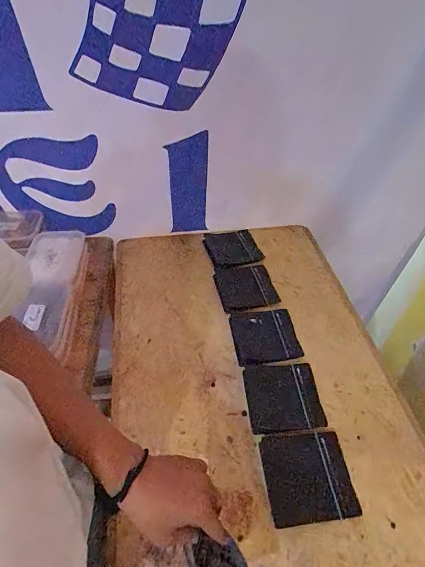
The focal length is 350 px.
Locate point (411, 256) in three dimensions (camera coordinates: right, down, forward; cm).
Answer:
(76.2, -10.2, 133.8)

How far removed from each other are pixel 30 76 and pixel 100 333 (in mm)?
527

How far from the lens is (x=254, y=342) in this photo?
784 mm

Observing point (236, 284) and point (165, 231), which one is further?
point (165, 231)

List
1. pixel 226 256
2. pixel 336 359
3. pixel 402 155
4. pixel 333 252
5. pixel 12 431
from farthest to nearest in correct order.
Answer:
pixel 333 252, pixel 402 155, pixel 226 256, pixel 336 359, pixel 12 431

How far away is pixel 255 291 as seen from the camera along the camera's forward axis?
0.898 metres

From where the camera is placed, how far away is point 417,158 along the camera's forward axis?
107.0cm

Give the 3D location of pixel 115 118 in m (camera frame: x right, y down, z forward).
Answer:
(-0.226, -0.385, 0.816)

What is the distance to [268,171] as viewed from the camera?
4.395 ft

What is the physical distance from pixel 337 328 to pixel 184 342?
14.71 inches

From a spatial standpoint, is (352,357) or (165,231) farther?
(165,231)

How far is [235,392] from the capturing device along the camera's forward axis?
711 mm

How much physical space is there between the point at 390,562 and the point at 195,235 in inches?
32.36

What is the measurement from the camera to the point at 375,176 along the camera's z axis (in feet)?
3.948

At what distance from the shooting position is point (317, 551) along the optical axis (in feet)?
1.768

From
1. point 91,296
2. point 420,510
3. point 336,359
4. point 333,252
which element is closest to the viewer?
point 420,510

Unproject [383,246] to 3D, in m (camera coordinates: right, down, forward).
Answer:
(0.744, -0.162, 1.521)

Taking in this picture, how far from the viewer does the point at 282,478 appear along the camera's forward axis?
603mm

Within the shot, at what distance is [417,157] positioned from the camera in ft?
3.498

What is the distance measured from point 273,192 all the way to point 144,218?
66.9 centimetres

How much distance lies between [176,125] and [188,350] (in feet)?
1.648

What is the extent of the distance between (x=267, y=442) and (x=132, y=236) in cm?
69.4
